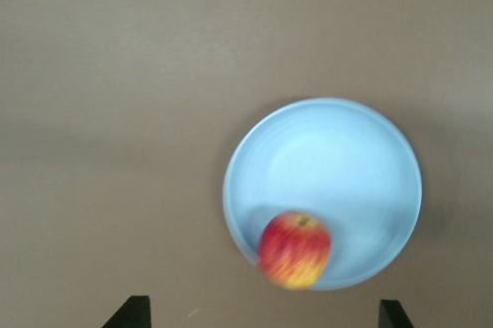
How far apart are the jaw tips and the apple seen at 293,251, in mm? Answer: About 202mm.
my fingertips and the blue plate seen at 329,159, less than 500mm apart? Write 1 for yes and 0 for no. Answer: 1
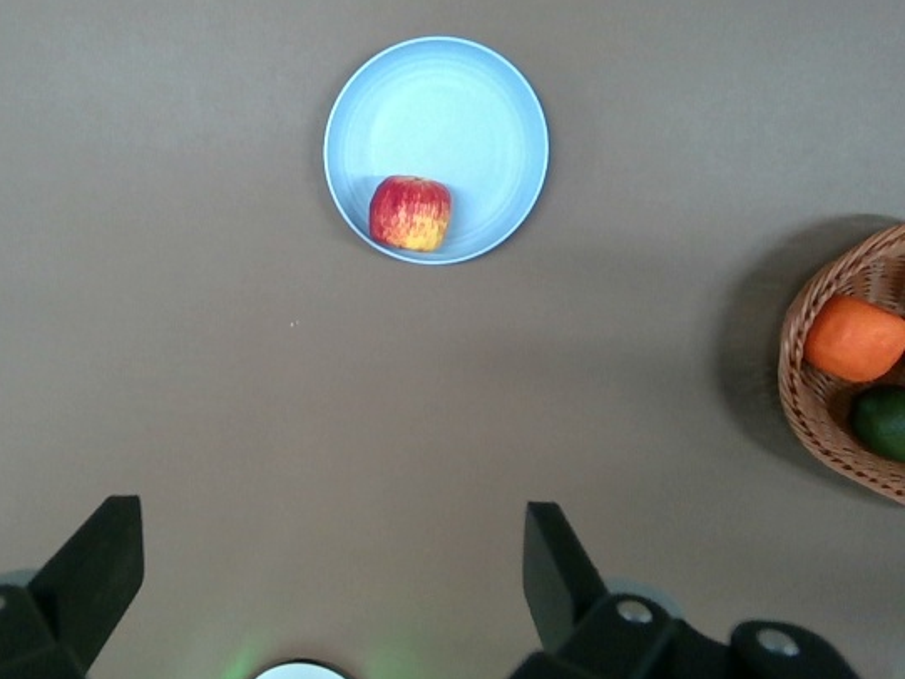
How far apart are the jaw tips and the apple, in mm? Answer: About 408mm.
